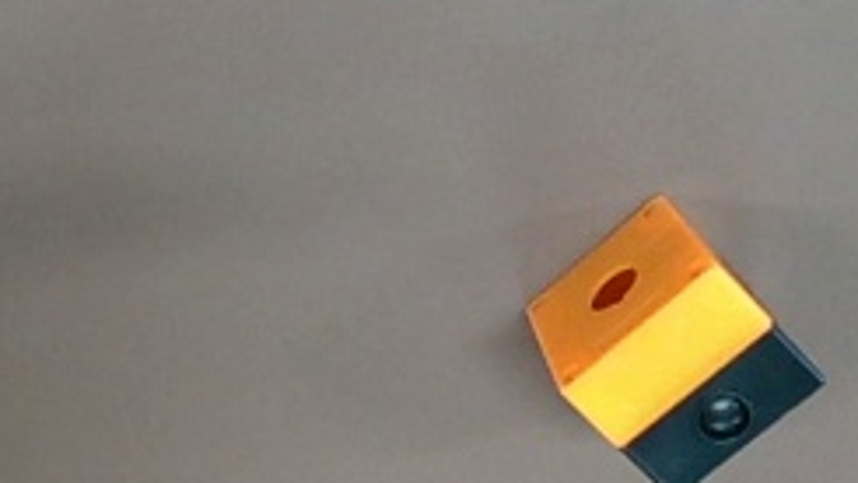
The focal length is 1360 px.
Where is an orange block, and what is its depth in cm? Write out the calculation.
Location: (646, 316)
Edges: (561, 391), (716, 260)
Span in the image = √((716 - 561)² + (391 - 260)²) = 203 px
Physical span ≈ 7.1 cm
Distance = focal length × physical span / span in the image = 1360 × 7.1 / 203 = 47.6 cm
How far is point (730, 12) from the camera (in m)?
0.510
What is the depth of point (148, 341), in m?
0.562
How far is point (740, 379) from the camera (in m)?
0.483
